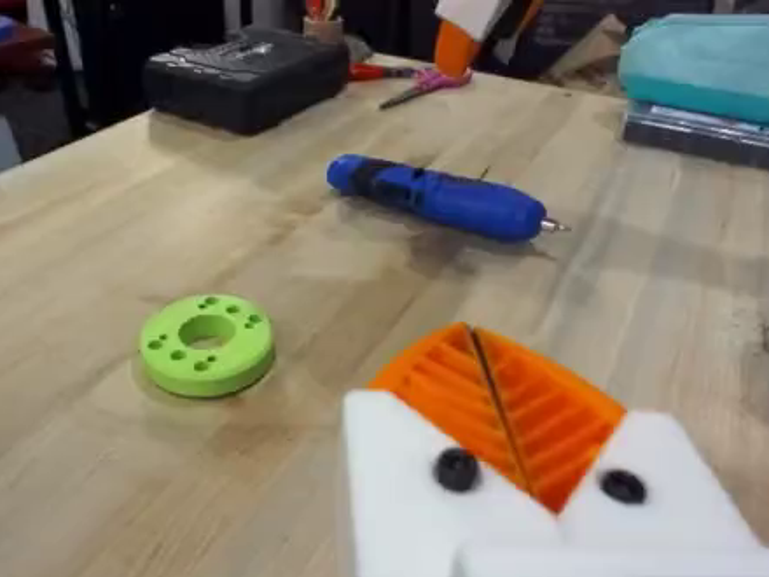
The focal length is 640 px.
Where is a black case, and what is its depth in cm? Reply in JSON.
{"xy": [245, 74], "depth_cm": 72.6}
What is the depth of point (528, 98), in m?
0.859
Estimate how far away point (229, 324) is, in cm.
43.4
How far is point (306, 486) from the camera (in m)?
0.350
